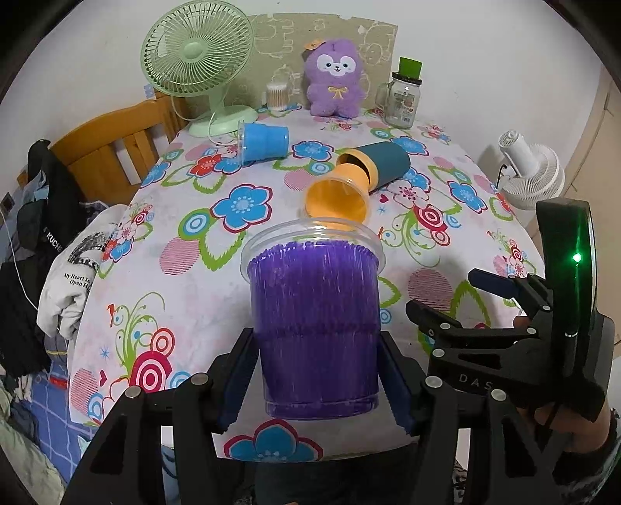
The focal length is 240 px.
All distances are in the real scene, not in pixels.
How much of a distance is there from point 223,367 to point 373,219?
0.257m

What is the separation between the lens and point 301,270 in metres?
0.101

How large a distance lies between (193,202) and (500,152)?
1058 mm

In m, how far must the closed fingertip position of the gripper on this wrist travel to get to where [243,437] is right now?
0.118

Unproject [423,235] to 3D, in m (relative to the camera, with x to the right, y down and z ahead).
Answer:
(0.142, -0.046, 0.281)

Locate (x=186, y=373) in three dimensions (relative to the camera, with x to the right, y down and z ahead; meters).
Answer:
(-0.115, 0.093, 0.181)

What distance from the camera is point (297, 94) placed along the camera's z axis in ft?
1.694

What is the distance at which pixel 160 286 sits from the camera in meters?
0.229

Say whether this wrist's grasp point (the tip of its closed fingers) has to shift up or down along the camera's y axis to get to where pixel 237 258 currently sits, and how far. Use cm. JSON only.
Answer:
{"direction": "up", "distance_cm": 4.9}

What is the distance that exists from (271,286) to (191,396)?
5.7 cm

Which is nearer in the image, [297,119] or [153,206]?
[153,206]

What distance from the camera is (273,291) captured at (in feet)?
0.338

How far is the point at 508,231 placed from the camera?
0.990 feet

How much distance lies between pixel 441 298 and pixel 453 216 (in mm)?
153

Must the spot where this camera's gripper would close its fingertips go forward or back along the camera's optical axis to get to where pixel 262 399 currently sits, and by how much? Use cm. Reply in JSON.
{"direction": "forward", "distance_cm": 4.4}

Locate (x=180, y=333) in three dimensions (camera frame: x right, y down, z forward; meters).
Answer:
(-0.130, 0.061, 0.202)

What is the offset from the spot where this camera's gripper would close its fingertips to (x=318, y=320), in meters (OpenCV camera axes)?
(0.003, -0.015, -0.035)

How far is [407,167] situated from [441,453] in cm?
36.9

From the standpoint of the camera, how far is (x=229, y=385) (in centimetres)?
7.6

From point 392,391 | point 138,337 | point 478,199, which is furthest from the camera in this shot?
point 478,199

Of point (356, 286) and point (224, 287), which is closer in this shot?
point (356, 286)

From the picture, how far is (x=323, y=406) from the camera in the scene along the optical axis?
8.7cm

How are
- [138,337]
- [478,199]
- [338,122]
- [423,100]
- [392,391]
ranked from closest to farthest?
[392,391] → [138,337] → [478,199] → [338,122] → [423,100]

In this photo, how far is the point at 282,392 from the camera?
92mm

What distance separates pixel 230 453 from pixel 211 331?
11.5 centimetres

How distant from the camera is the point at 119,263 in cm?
24.3

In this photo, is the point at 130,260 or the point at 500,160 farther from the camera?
the point at 500,160
